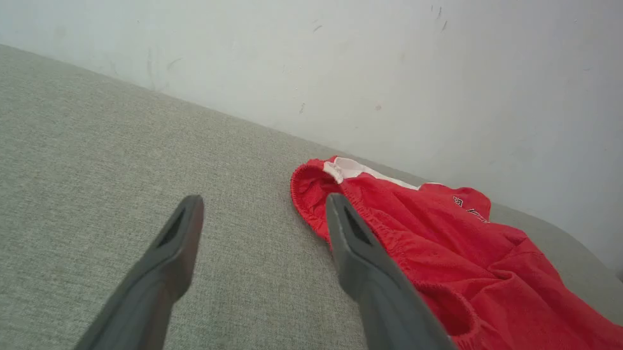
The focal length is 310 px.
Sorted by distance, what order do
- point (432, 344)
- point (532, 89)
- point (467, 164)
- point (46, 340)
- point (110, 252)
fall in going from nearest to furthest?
point (432, 344) < point (46, 340) < point (110, 252) < point (532, 89) < point (467, 164)

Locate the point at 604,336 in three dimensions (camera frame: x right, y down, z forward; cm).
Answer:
(22.8, 12.6, 26.3)

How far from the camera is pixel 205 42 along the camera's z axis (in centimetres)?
46.4

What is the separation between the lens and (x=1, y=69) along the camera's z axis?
0.910ft

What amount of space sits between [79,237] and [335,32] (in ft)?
1.410

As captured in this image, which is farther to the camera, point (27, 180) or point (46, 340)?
point (27, 180)

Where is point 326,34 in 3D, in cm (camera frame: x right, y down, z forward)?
(2.2, -21.5, 47.4)

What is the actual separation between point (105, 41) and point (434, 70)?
0.527m

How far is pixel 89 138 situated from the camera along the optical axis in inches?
9.46

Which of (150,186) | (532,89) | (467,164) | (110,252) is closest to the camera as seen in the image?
(110,252)

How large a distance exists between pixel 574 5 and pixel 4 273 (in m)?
0.713

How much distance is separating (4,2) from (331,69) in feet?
1.687

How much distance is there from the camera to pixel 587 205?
74.7 cm

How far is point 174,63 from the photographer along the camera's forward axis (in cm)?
47.7

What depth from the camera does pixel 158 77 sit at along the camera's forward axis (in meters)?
0.489

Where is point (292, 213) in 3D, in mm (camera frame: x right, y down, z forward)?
(-17, 32, 267)

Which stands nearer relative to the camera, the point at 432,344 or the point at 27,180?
the point at 432,344

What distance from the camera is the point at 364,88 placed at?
533 mm

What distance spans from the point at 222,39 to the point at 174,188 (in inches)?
12.57

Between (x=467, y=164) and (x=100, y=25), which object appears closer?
(x=100, y=25)

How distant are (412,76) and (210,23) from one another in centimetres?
33.1

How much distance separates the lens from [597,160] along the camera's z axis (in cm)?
66.8

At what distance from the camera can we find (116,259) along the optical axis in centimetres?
17.2
